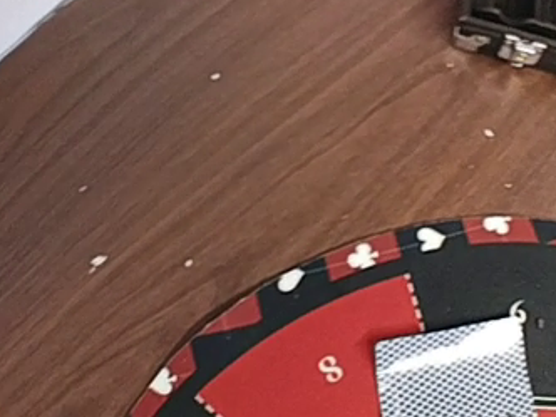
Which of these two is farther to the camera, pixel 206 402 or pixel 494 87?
pixel 494 87

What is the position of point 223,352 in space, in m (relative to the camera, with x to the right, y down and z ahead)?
(-0.029, 0.078, 0.298)

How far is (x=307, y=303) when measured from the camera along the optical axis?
30.5 cm

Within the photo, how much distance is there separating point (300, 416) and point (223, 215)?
0.122 m

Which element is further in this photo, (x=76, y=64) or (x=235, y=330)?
(x=76, y=64)

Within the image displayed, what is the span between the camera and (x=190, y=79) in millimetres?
356

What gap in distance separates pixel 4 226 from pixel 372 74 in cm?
25.6

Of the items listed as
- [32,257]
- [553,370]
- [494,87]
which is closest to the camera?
[553,370]

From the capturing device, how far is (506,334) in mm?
294

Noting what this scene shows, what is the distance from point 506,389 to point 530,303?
0.167 ft

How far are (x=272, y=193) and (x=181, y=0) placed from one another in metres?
0.160

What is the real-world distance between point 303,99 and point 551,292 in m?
0.191

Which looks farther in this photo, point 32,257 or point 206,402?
point 32,257

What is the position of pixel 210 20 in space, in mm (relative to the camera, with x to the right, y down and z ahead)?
(-47, -128, 370)

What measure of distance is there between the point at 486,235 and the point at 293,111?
139 millimetres

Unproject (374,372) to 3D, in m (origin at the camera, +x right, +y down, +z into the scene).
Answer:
(0.051, 0.089, 0.292)

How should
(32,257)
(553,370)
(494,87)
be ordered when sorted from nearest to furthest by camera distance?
(553,370)
(32,257)
(494,87)

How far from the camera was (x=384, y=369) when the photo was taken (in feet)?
0.957

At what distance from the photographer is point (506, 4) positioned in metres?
0.357

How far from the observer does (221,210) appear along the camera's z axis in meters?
0.327

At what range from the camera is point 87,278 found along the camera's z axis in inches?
12.52

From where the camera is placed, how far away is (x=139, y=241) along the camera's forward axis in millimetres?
323

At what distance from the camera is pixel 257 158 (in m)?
0.337
